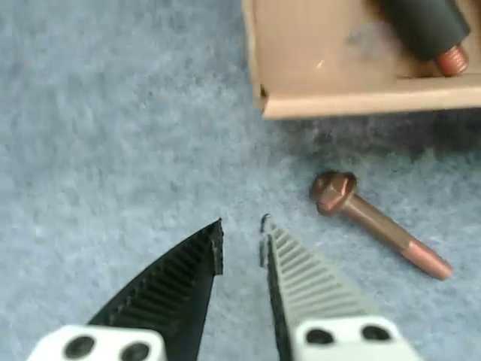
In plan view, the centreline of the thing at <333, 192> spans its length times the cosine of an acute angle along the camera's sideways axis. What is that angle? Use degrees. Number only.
42
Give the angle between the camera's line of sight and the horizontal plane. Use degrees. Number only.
72
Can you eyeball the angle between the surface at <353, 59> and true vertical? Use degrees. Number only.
90
